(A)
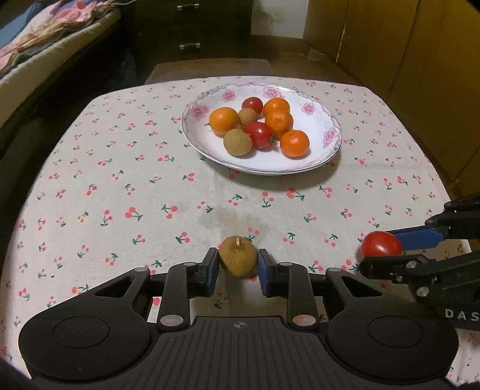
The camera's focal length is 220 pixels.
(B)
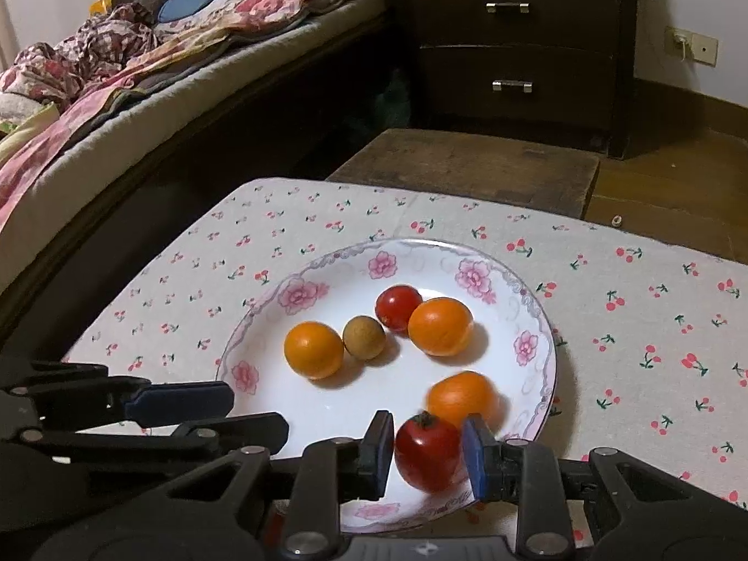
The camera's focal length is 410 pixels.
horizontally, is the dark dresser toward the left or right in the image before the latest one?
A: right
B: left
B: left
